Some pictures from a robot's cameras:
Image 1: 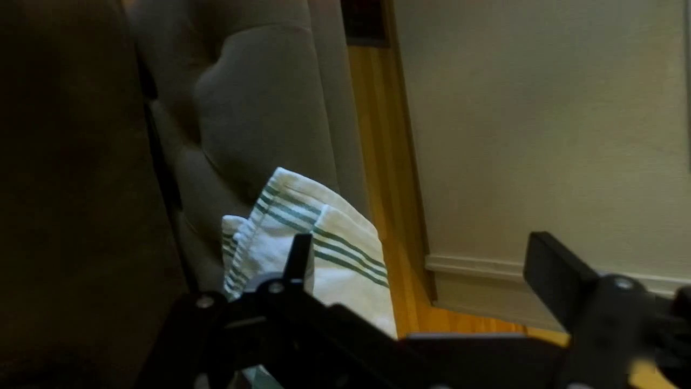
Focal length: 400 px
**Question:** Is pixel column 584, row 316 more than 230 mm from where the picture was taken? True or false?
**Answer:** false

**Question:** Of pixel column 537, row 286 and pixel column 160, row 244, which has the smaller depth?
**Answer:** pixel column 537, row 286

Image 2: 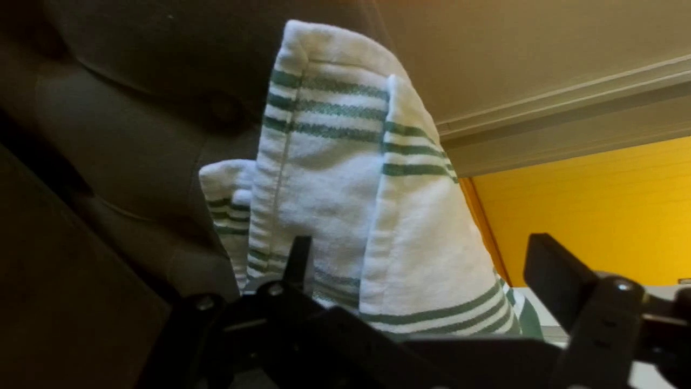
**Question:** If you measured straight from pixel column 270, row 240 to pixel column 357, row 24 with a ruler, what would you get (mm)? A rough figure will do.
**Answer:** ~135 mm

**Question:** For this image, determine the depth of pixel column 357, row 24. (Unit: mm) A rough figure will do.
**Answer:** ~204 mm

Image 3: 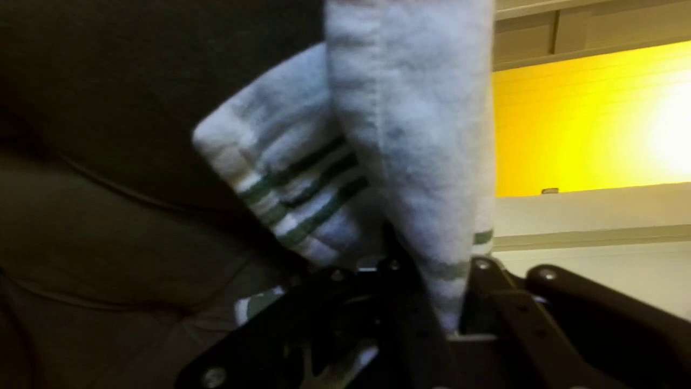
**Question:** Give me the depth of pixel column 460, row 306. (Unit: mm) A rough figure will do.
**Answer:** ~129 mm

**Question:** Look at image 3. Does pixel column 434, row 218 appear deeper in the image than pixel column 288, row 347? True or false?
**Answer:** true

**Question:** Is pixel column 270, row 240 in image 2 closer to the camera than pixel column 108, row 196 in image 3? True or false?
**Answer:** false

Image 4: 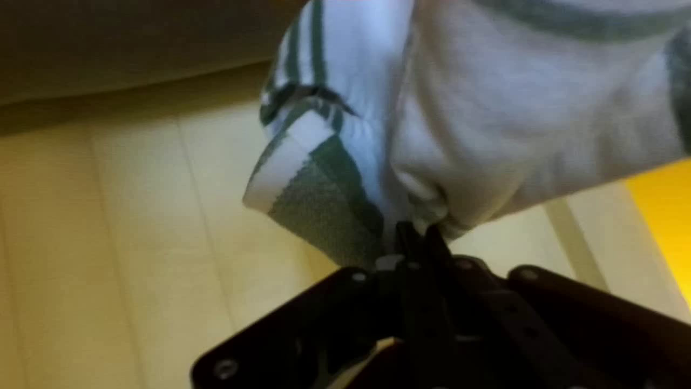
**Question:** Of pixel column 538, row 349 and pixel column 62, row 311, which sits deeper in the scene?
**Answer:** pixel column 62, row 311

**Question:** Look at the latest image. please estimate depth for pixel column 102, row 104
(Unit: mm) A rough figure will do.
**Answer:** ~382 mm

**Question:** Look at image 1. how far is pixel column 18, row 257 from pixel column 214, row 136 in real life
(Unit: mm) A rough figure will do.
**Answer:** ~260 mm

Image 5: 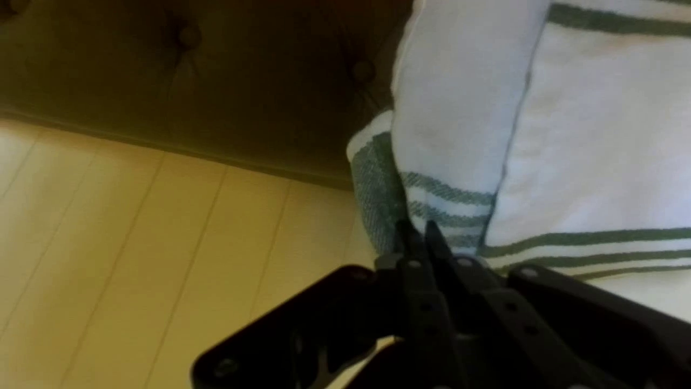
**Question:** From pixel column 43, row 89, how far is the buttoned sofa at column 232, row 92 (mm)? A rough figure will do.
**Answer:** ~175 mm

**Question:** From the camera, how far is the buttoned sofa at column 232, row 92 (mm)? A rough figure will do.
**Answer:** ~353 mm

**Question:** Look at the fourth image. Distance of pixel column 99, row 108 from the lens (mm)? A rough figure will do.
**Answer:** ~381 mm

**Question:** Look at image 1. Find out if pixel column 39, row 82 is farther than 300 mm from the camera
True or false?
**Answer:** true

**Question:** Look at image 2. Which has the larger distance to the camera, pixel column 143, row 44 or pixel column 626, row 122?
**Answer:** pixel column 626, row 122

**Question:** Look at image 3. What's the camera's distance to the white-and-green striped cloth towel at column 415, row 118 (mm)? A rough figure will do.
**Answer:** ~105 mm

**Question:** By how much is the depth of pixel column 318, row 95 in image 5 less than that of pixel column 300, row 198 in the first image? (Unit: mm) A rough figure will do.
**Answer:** 55 mm

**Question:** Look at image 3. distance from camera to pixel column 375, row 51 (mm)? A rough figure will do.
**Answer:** ~102 mm

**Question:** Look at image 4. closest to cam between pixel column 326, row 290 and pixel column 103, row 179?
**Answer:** pixel column 326, row 290

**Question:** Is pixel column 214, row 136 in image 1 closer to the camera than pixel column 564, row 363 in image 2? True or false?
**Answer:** false

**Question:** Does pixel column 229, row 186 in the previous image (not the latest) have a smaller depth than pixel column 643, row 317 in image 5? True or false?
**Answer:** false

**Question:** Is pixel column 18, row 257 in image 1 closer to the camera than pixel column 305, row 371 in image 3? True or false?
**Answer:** false

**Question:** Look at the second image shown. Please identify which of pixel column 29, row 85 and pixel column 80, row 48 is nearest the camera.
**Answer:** pixel column 80, row 48

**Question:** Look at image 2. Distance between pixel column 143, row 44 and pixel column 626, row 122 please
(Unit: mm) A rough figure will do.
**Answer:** ~1594 mm

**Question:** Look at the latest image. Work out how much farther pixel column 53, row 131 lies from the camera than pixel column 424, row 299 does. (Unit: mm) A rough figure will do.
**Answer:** ~374 mm

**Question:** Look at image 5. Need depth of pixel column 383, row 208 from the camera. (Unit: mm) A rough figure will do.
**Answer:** ~168 mm

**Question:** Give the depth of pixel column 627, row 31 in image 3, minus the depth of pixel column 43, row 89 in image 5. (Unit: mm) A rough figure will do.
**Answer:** 958 mm

